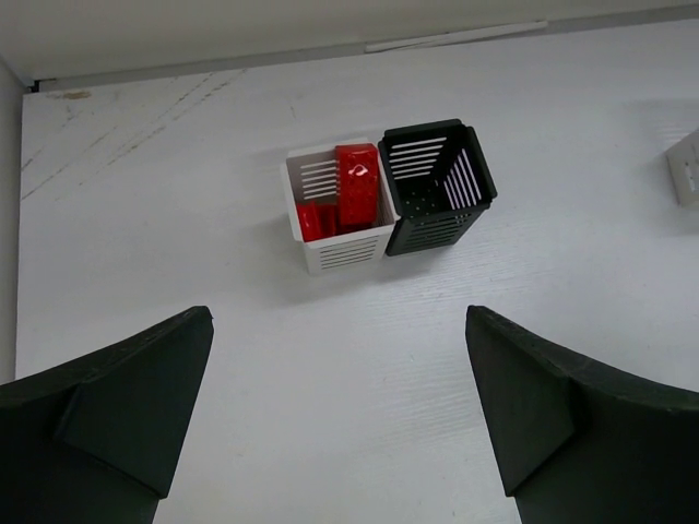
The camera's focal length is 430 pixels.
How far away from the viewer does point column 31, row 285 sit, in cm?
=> Depth: 41.6 centimetres.
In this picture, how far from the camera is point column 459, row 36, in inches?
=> 20.8 inches from the camera.
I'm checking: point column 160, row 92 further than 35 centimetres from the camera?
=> yes
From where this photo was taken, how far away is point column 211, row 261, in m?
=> It's about 0.431 metres away.
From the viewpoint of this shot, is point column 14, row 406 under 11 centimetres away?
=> yes
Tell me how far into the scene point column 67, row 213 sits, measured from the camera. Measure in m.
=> It's 0.438 metres away.
